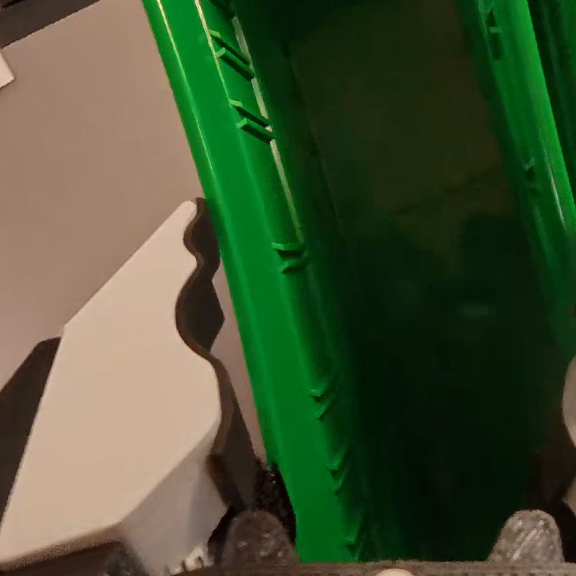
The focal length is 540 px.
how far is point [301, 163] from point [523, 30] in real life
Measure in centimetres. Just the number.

10.3

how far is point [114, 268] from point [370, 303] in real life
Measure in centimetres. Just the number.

31.0

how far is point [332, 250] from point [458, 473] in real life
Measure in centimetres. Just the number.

10.9

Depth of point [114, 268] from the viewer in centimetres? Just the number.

48.5

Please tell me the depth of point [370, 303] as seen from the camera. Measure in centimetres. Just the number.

23.0

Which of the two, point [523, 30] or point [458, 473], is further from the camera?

point [458, 473]

